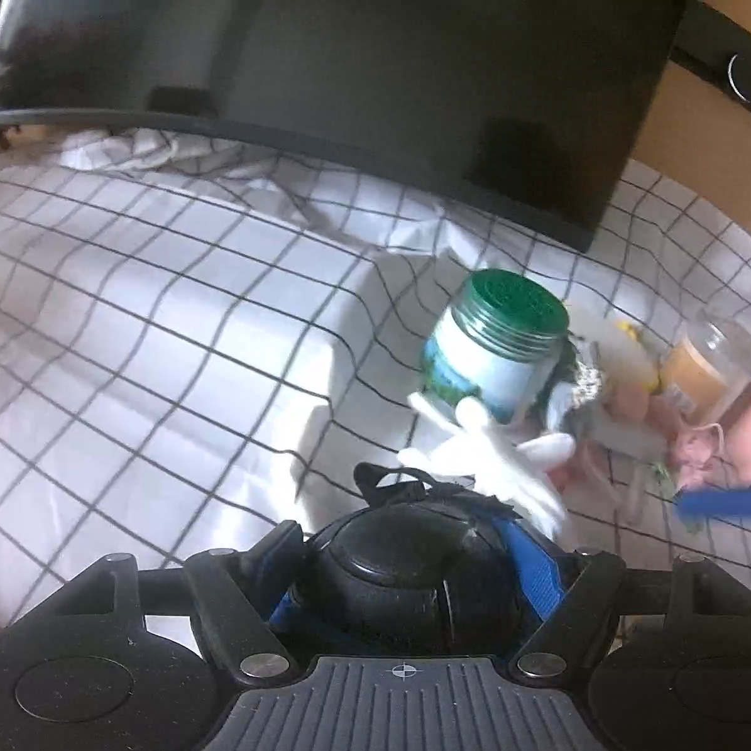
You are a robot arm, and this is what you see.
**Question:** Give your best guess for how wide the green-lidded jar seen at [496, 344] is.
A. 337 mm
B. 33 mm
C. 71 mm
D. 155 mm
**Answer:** C

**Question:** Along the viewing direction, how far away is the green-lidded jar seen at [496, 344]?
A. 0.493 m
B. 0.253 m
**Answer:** B

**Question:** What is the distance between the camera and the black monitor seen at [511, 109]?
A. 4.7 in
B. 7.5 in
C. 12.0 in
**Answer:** C

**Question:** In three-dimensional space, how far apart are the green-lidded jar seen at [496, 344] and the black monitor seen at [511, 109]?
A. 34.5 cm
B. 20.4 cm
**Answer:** B

